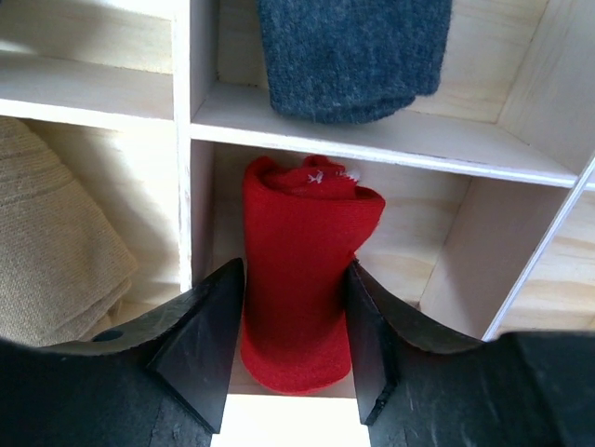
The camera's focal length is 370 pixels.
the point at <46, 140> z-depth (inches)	5.2
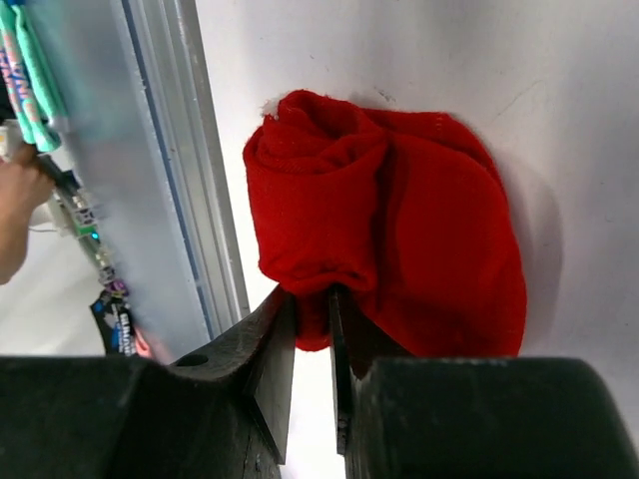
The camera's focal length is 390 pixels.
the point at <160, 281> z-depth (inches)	17.9
